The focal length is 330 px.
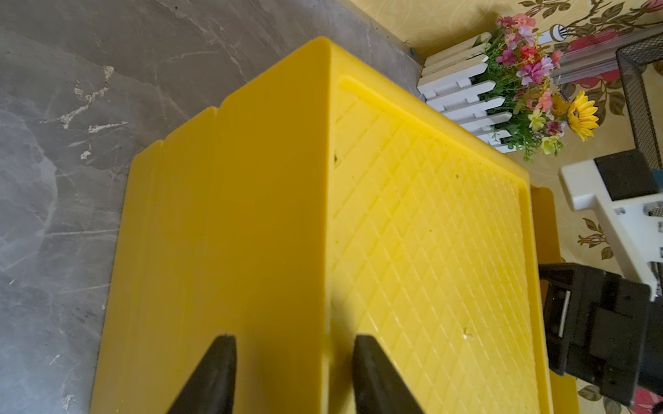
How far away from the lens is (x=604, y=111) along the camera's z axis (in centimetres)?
67.1

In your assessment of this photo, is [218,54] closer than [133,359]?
No

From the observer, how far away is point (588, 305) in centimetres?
23.2

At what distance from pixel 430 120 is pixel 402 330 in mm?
77

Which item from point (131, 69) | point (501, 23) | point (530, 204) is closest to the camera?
point (530, 204)

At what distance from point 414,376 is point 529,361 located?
4.40 inches

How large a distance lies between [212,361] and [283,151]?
2.29 inches

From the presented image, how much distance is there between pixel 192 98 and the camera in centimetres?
28.4

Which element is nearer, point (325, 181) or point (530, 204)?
point (325, 181)

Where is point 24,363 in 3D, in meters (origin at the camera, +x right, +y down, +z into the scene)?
(-0.198, 0.095, 0.194)

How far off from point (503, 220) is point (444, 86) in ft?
1.530

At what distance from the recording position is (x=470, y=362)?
0.504 feet

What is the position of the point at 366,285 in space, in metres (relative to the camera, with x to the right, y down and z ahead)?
(0.010, 0.022, 0.105)

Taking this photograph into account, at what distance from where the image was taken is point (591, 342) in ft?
0.736

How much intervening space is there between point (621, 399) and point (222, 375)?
0.237 meters

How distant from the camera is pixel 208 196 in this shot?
13.3cm

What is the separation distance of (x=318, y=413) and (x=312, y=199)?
0.049 m

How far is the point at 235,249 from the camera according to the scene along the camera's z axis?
11.3 cm

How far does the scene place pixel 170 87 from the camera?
26.9 cm

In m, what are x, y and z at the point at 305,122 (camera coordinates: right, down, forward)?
(-0.008, -0.024, 0.097)

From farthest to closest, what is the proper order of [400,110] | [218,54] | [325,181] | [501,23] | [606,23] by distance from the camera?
[606,23] → [501,23] → [218,54] → [400,110] → [325,181]

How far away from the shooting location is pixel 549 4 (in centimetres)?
53.3

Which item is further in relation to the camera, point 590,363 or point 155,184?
point 590,363
